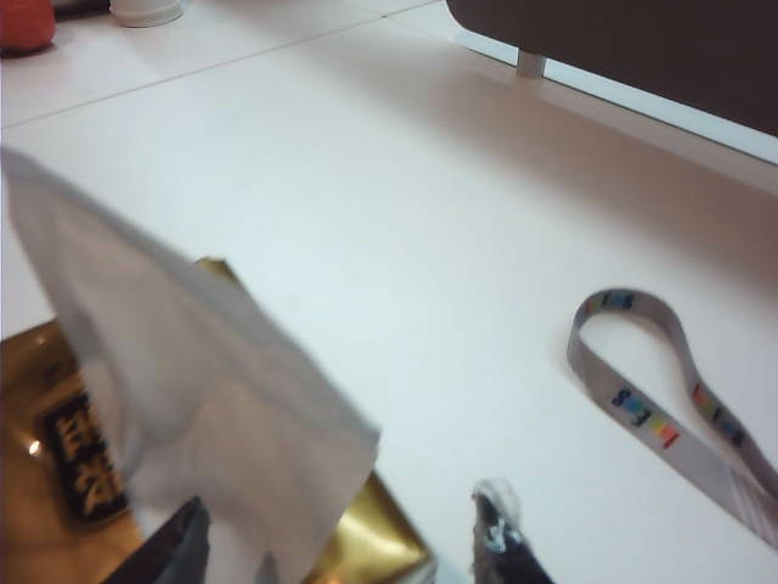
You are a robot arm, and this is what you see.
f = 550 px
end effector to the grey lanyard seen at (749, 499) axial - 0.069m
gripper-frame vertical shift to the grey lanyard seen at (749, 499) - down 0.084m
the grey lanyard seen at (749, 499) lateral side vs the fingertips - right
